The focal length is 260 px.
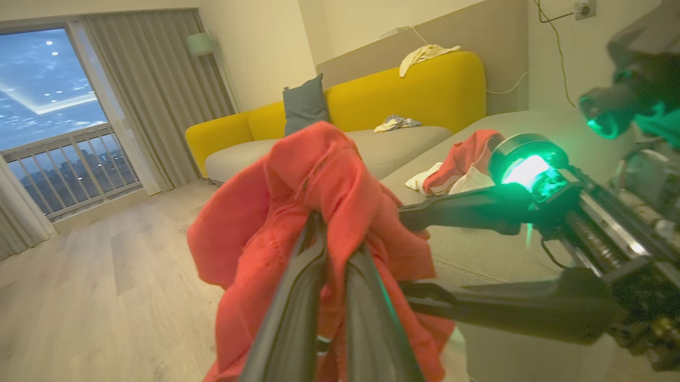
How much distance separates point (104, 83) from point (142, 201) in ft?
4.486

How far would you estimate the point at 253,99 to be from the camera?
10.592 feet

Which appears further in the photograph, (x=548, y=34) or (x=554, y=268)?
(x=548, y=34)

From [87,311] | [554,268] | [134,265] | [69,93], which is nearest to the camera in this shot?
[554,268]

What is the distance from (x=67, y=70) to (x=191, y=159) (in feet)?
4.967

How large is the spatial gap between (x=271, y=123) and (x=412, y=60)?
1.500 metres

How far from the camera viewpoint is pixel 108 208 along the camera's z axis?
2878 mm

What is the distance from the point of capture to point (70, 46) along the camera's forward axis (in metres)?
2.595

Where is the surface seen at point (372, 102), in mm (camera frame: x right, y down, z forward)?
(215, -501, 1610)

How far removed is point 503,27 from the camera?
4.082 feet

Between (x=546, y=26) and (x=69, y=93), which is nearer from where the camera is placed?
(x=546, y=26)

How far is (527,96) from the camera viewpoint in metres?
1.388

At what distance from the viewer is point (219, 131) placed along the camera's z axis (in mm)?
2687

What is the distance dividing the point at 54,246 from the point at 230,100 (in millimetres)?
2457

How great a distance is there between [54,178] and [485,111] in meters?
4.041

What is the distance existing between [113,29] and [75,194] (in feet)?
6.097

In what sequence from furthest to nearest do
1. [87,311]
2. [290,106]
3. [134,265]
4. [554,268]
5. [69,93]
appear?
[69,93]
[290,106]
[134,265]
[87,311]
[554,268]

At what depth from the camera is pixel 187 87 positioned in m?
3.245

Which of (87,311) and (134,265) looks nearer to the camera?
(87,311)

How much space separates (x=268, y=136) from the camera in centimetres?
264.2

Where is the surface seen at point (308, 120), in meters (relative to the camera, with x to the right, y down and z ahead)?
(-0.217, -0.461, 1.911)

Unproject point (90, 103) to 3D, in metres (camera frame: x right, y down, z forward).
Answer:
(-2.746, -0.879, 2.774)

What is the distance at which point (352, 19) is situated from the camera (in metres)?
2.130
